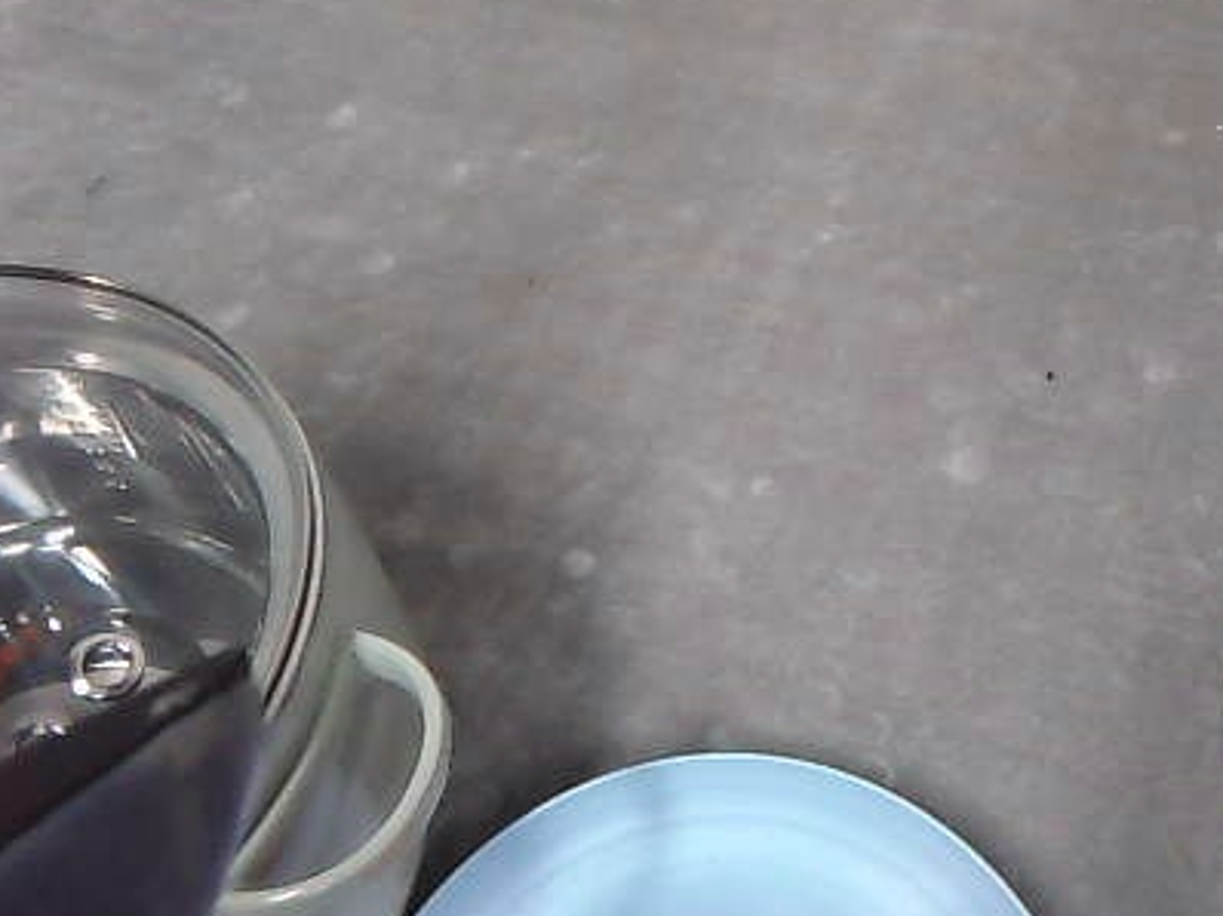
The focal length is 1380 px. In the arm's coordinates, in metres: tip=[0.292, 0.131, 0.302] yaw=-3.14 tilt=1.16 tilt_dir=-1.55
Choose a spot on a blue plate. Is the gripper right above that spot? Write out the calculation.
Blue plate: at (763, 868)
Where the gripper would land: below the image
Error right in the image ≈ -0.007 m
Error up in the image ≈ 0.120 m
Image right, in the arm's axes = (cos(yaw), sin(yaw)) = (cos(-3.14), sin(-3.14)) = (-1.000, -0.002)
Image up, in the arm's axes = (-sin(yaw), cos(yaw)) = (0.002, -1.000)
Move = error right × image right + error up × image up = -0.007 × (-1.000, -0.002) + 0.120 × (0.002, -1.000) = (0.007, -0.120) m
Target = tip + move = (0.292, 0.131) + (0.007, -0.120) = (0.299, 0.011) m
Length of the move = √(0.007² + (-0.120)²) = 0.120 m
Lined up (within 0.02 m)? 0.120 ≥ 0.02, so no
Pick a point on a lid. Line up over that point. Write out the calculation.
Lid: at (32, 499)
Where the gripper would land: below the image
Error right in the image ≈ -0.227 m
Error up in the image ≈ 0.205 m
Image right, in the arm's axes = (cos(yaw), sin(yaw)) = (cos(-3.14), sin(-3.14)) = (-1.000, -0.002)
Image up, in the arm's axes = (-sin(yaw), cos(yaw)) = (0.002, -1.000)
Move = error right × image right + error up × image up = -0.227 × (-1.000, -0.002) + 0.205 × (0.002, -1.000) = (0.227, -0.205) m
Target = tip + move = (0.292, 0.131) + (0.227, -0.205) = (0.519, -0.074) m
Length of the move = √(0.227² + (-0.205)²) = 0.306 m
Lined up already (within 0.02 m)? 0.306 ≥ 0.02, so no
